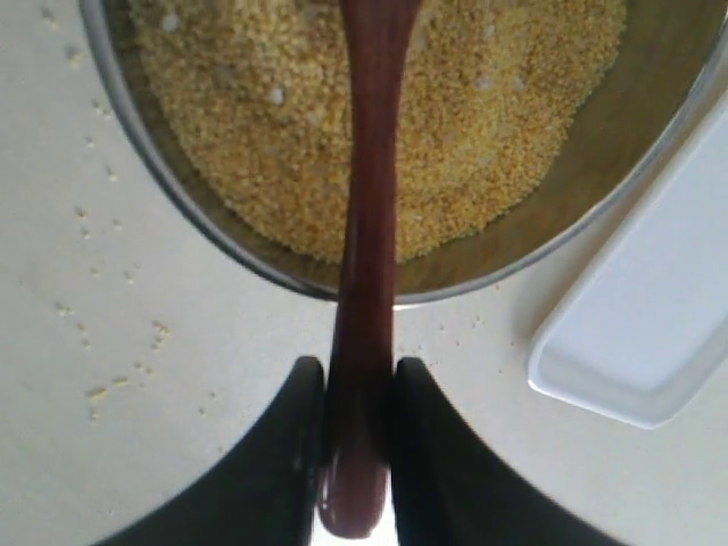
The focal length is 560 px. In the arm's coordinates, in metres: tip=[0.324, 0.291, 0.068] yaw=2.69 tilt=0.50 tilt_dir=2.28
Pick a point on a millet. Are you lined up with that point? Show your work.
Millet: at (478, 114)
Going straight down, the gripper lands at: (254, 241)
Error right in the picture ≈ 0.046 m
Error up in the picture ≈ 0.048 m
Picture right, in the arm's axes = (cos(yaw), sin(yaw)) = (cos(2.69), sin(2.69)) = (-0.900, 0.436)
Picture up, in the arm's axes = (-sin(yaw), cos(yaw)) = (-0.436, -0.900)
Move = error right · picture right + error up · picture up = 0.046 · (-0.900, 0.436) + 0.048 · (-0.436, -0.900) = (-0.062, -0.023) m
Target = tip + move = (0.324, 0.291) + (-0.062, -0.023) = (0.262, 0.268) m
Distance to move = √((-0.062)² + (-0.023)²) = 0.066 m
Lined up (within 0.02 m)? 0.066 ≥ 0.02, so no
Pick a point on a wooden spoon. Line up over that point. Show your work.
Wooden spoon: at (370, 205)
Going straight down, the gripper lands at: (254, 241)
Error right in the picture ≈ 0.005 m
Error up in the picture ≈ 0.042 m
Picture right, in the arm's axes = (cos(yaw), sin(yaw)) = (cos(2.69), sin(2.69)) = (-0.900, 0.436)
Picture up, in the arm's axes = (-sin(yaw), cos(yaw)) = (-0.436, -0.900)
Move = error right · picture right + error up · picture up = 0.005 · (-0.900, 0.436) + 0.042 · (-0.436, -0.900) = (-0.023, -0.036) m
Target = tip + move = (0.324, 0.291) + (-0.023, -0.036) = (0.301, 0.255) m
Distance to move = √((-0.023)² + (-0.036)²) = 0.043 m
Lined up to begin with (within 0.02 m)? 0.043 ≥ 0.02, so no
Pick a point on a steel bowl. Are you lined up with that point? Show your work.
Steel bowl: at (546, 243)
Going straight down, the gripper lands at: (254, 241)
Error right in the picture ≈ 0.056 m
Error up in the picture ≈ 0.019 m
Picture right, in the arm's axes = (cos(yaw), sin(yaw)) = (cos(2.69), sin(2.69)) = (-0.900, 0.436)
Picture up, in the arm's axes = (-sin(yaw), cos(yaw)) = (-0.436, -0.900)
Move = error right · picture right + error up · picture up = 0.056 · (-0.900, 0.436) + 0.019 · (-0.436, -0.900) = (-0.059, 0.007) m
Target = tip + move = (0.324, 0.291) + (-0.059, 0.007) = (0.265, 0.298) m
Distance to move = √((-0.059)² + 0.007²) = 0.059 m
Lined up (within 0.02 m)? 0.059 ≥ 0.02, so no
